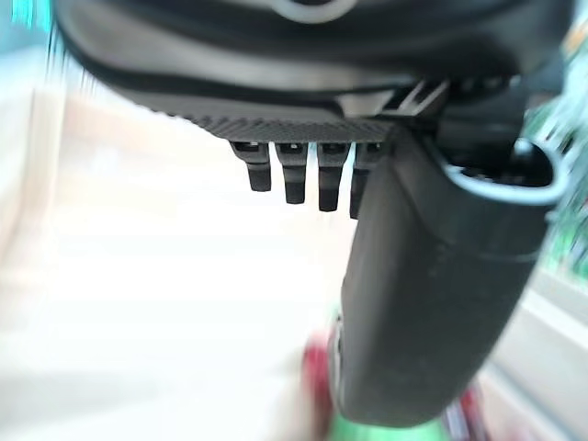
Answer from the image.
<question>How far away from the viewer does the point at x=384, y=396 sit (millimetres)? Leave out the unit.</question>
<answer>68</answer>
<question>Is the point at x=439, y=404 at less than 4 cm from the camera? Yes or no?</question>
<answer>no</answer>
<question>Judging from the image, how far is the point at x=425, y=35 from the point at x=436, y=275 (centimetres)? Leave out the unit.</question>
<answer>3.8</answer>
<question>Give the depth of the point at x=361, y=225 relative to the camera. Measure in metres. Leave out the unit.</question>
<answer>0.070</answer>
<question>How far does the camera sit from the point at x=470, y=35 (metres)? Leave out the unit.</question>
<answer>0.041</answer>
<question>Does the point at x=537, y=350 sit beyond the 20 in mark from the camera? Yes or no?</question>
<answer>no</answer>
